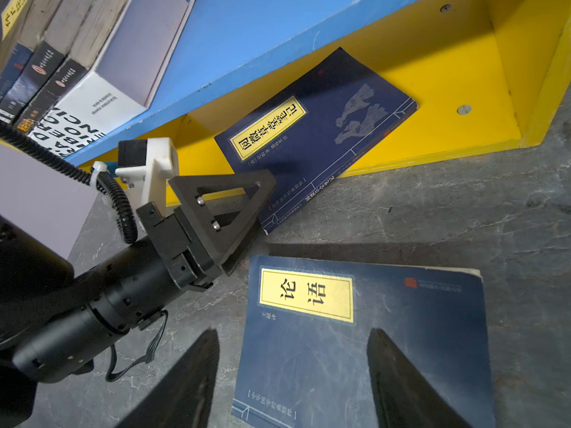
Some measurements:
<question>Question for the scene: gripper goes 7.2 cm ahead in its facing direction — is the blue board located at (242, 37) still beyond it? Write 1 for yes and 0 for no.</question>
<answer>1</answer>
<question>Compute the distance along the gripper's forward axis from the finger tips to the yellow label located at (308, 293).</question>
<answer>Looks like 8.9 cm.</answer>
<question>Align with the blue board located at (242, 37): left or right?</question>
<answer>Left.</answer>
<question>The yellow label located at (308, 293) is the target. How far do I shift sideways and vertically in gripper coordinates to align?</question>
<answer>Shift 1.6 cm right and 6.6 cm down.</answer>
